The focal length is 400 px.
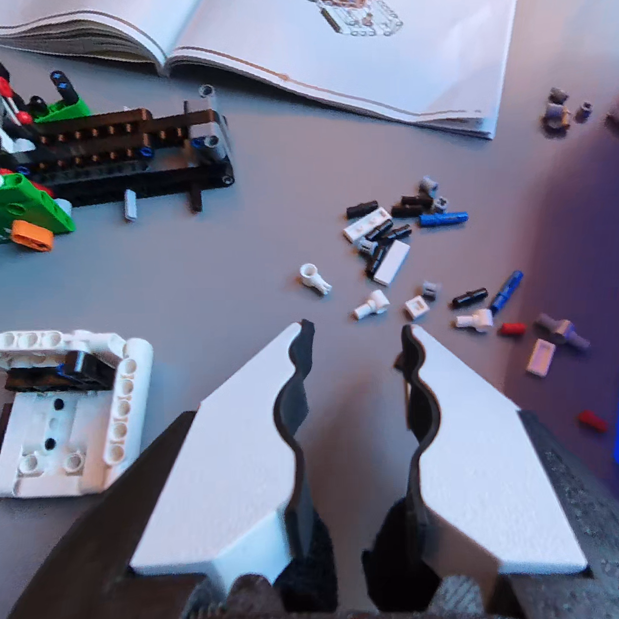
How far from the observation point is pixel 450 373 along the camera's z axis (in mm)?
100

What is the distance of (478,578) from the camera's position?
0.06 metres

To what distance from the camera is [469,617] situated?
4.4 cm

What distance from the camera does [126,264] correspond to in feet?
0.69

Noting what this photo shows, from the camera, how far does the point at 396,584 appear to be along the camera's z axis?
132mm

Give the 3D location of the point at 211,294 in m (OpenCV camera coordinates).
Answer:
(-0.043, -0.003, 0.199)

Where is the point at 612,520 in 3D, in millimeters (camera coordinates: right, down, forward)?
(52, 36, 57)

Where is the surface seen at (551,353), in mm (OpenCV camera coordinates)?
(107, 21, 164)

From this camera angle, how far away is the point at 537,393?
0.16 metres

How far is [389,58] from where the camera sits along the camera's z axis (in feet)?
0.85

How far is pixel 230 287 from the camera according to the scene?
20.0 centimetres

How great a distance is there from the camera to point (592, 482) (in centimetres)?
6.5

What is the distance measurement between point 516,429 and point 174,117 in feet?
0.69
